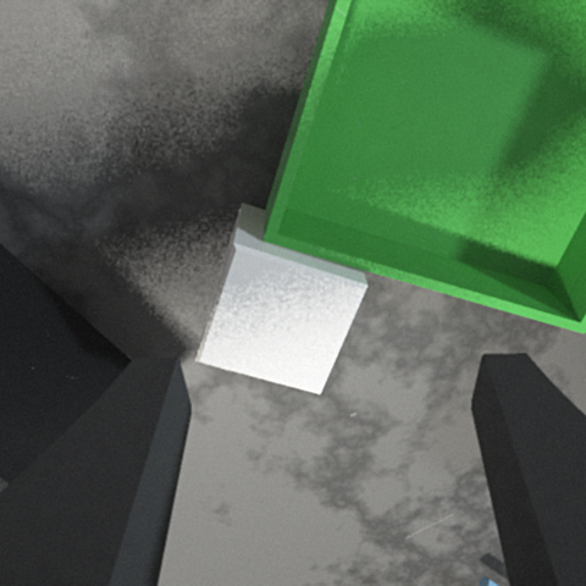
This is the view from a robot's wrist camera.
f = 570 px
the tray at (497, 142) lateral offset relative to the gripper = 5.3 cm right
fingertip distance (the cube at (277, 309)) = 7.4 cm
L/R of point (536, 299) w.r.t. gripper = right
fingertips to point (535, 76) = 13.0 cm
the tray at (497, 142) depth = 18.0 cm
